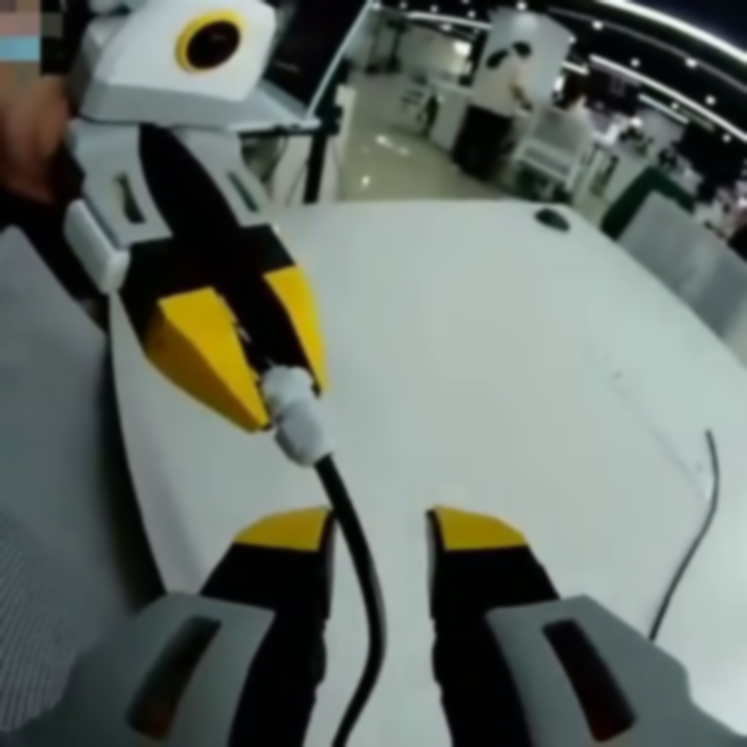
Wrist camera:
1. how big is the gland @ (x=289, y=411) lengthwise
0.033 m
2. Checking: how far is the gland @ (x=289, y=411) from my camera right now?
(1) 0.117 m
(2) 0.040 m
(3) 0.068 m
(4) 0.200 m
1
